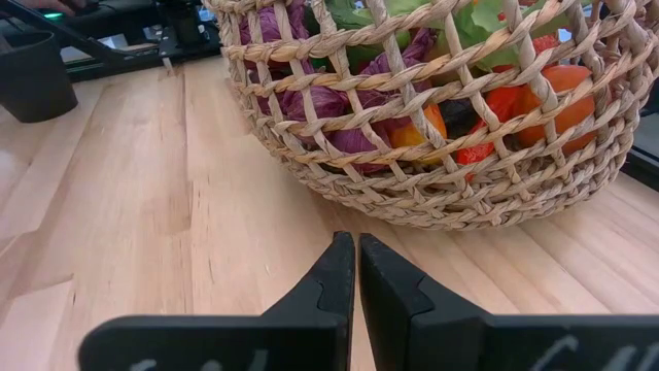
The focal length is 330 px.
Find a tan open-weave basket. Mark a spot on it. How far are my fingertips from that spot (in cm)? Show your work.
Where the fingertips would meet: pixel (358, 243), depth: about 10.9 cm
Tan open-weave basket: pixel (531, 180), depth: about 18.2 cm
Ahead = object depth - fingertip depth = 18.2 - 10.9 = 7.3 cm
Right of the fingertips: about 10.3 cm
Down from the fingertips: about -2.2 cm
Distance = sqrt(ahead^2 + right^2 + down^2) = sqrt(7.3^2 + 10.3^2 + (-2.2)^2) = 12.8 cm
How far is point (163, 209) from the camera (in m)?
0.312
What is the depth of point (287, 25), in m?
0.163
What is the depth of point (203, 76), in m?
0.577
